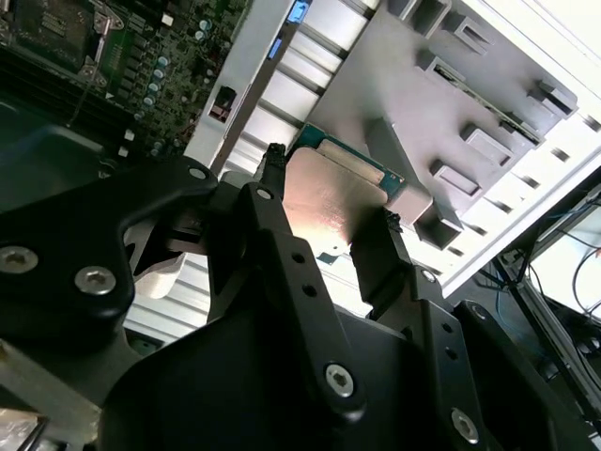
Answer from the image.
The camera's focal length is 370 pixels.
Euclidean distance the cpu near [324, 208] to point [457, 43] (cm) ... 27.5
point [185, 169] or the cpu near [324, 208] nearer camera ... point [185, 169]
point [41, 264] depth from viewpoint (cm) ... 6.2
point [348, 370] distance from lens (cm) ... 6.6
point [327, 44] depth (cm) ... 34.1
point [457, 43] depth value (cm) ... 33.2
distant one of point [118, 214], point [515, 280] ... point [515, 280]
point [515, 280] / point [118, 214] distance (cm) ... 133.9
